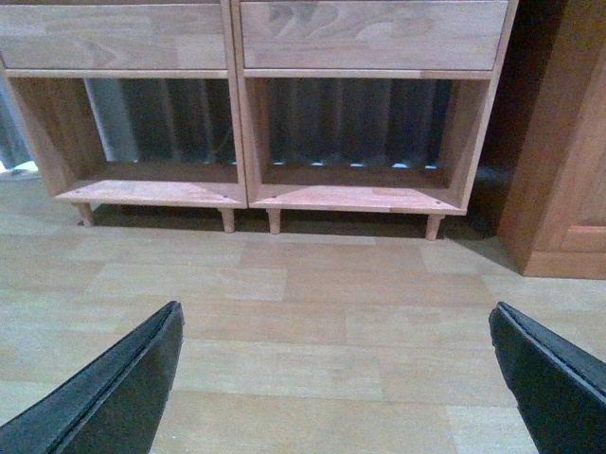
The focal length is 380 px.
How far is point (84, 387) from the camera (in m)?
0.069
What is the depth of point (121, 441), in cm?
7.3
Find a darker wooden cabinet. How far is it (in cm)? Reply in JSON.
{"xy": [559, 143], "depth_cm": 80.0}
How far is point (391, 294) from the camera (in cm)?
91.9
